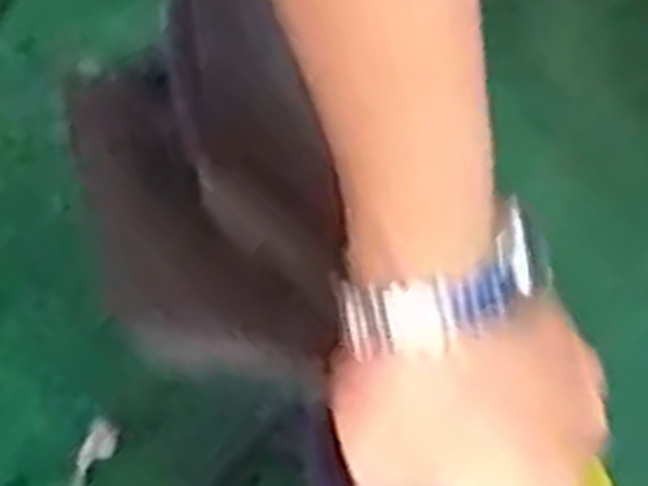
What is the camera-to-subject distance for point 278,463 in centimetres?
47.7

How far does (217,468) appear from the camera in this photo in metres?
0.482

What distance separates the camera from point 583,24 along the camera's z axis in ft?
1.916

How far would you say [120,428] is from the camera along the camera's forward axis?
1.621 feet

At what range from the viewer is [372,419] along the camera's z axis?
0.360 m

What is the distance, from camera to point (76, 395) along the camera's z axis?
0.503m

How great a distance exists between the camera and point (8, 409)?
0.504 m

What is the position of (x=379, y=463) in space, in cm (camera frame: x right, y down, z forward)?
(1.5, 5.9, 36.6)

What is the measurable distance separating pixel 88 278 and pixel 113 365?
4.1 cm

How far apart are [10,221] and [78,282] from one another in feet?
0.140

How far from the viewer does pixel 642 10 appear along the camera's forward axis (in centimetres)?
58.5

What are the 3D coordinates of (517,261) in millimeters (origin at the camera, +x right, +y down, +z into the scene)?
(50, 5, 346)

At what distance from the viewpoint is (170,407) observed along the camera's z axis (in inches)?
19.45

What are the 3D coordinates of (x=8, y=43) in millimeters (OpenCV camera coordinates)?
(-132, -85, 589)

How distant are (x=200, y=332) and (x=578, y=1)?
0.918 feet
